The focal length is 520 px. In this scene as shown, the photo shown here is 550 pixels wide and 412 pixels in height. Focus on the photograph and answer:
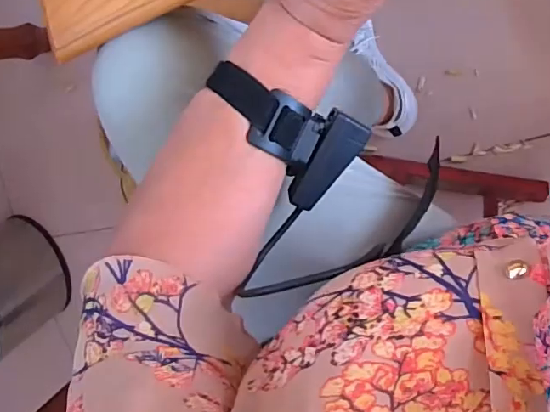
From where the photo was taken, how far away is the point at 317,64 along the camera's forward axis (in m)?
0.307

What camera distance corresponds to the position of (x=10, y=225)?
3.446ft

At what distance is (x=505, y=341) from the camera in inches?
8.04

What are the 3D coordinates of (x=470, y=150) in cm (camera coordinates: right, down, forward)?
(29.5, -8.1, 75.1)

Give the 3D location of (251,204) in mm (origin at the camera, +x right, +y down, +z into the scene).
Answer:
(-14, -1, 319)

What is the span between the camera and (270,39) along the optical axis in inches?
11.90

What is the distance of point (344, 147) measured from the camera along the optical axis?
0.341 metres

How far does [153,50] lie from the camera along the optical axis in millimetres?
362

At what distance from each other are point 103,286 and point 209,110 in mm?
122

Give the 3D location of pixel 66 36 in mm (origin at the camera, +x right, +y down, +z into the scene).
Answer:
(-172, -117, 375)

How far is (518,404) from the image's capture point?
184mm

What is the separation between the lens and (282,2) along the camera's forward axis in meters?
0.305

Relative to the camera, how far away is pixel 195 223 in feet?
0.992
